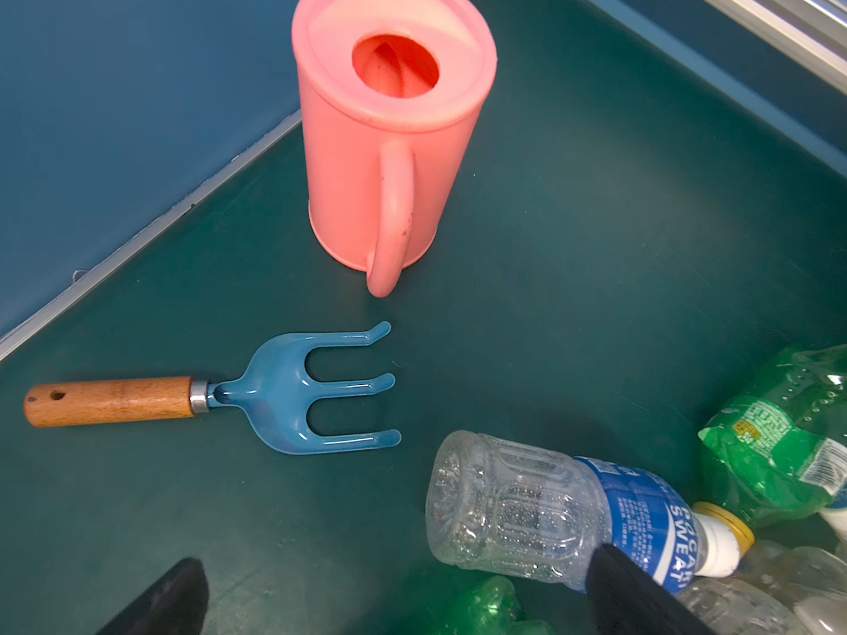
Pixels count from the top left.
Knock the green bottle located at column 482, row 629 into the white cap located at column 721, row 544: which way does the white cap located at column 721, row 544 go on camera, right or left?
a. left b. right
b.

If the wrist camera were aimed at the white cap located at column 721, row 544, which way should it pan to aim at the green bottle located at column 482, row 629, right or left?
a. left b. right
a.

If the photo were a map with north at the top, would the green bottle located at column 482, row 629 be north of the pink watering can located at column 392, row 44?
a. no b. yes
a.

